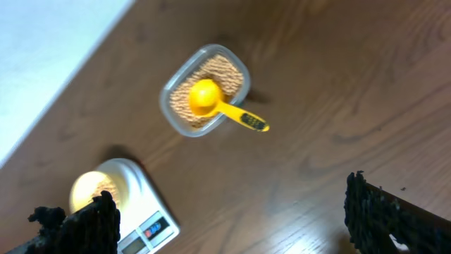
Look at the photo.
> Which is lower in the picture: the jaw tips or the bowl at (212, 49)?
the jaw tips
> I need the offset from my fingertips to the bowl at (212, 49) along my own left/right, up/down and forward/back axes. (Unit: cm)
2.2 cm to the left, 2.6 cm up, 34.6 cm forward
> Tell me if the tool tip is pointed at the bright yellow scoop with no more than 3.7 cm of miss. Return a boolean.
false
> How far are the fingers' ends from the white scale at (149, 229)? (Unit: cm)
44.7 cm
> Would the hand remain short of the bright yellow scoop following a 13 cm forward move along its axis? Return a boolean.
true
